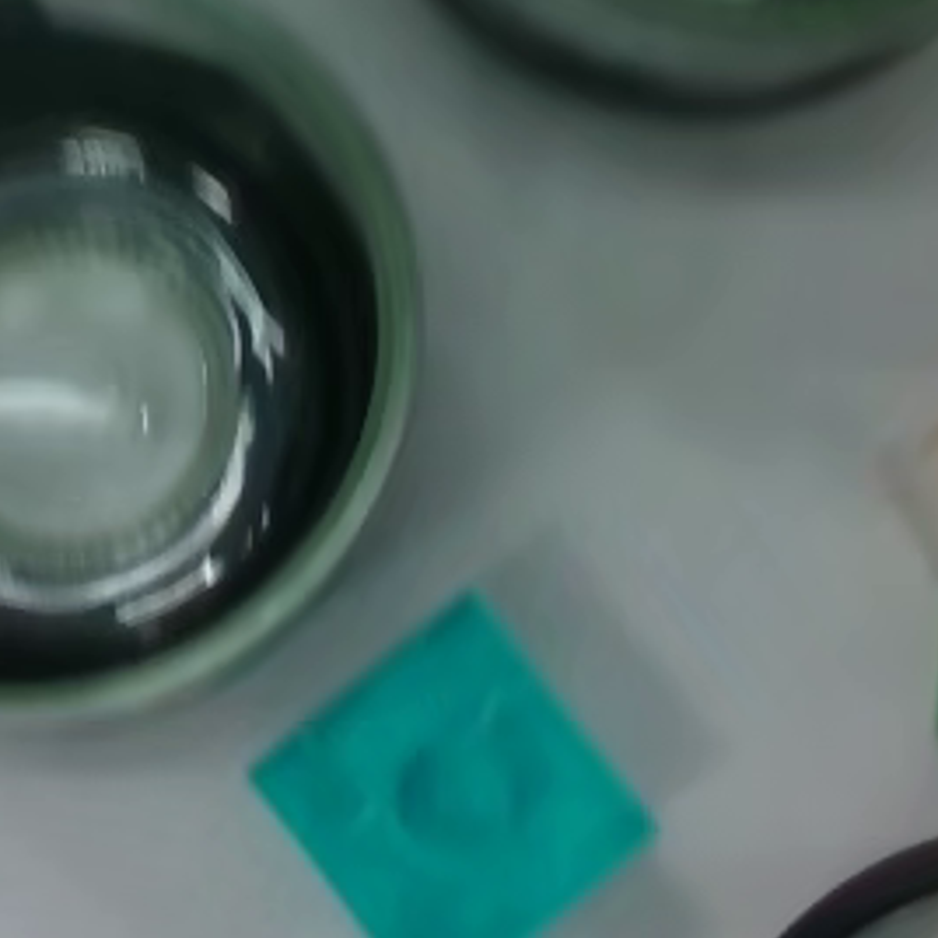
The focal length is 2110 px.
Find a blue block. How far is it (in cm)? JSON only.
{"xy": [460, 813], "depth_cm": 23.1}
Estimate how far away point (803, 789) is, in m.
0.239
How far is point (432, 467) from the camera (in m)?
0.245
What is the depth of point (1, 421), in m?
0.242
